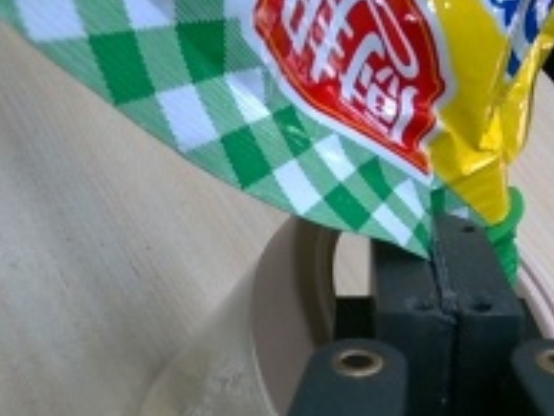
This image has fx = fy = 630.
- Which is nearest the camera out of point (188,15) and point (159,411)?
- Point (188,15)
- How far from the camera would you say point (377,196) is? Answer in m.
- 0.098 m
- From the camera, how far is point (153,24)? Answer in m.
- 0.070 m
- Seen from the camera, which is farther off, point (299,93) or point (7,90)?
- Point (7,90)
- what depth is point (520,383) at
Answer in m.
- 0.068 m
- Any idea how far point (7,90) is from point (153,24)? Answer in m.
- 0.182 m
